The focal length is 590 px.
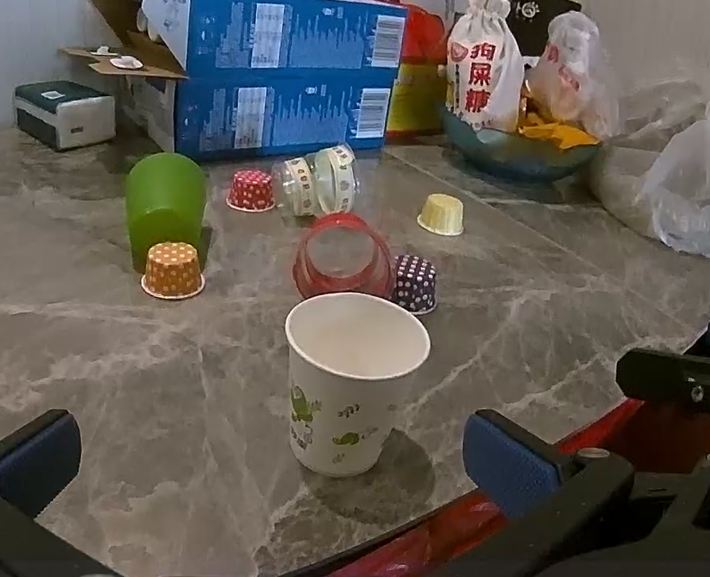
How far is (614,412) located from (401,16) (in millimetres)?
577

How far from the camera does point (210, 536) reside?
0.26 metres

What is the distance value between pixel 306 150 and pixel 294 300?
1.181ft

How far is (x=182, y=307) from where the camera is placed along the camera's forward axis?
0.42 metres

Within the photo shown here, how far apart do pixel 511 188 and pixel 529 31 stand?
0.49 m

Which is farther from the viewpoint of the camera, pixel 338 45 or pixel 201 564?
pixel 338 45

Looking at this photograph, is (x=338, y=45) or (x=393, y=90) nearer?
(x=338, y=45)

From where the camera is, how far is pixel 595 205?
766mm

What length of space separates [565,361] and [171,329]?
29.6cm

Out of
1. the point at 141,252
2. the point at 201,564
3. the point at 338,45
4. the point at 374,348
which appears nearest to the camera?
the point at 201,564

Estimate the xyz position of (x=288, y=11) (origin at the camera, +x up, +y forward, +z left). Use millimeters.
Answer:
(322, 637, 70)

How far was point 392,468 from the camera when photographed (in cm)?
32.4

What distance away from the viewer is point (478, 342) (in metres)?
0.44

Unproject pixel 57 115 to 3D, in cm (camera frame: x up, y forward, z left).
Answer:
(21.1, 63.5, 35.6)

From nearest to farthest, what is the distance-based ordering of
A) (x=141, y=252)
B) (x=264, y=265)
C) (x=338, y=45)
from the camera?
(x=141, y=252) < (x=264, y=265) < (x=338, y=45)

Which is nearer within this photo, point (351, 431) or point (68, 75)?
point (351, 431)

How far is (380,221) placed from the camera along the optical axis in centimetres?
60.7

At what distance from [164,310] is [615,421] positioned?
0.34m

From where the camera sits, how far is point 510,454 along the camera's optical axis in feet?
0.39

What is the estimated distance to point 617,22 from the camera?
101.6cm

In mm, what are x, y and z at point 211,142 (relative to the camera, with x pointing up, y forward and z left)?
(173, 675, 168)

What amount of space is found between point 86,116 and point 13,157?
10.6 centimetres

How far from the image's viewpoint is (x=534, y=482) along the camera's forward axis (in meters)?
0.11
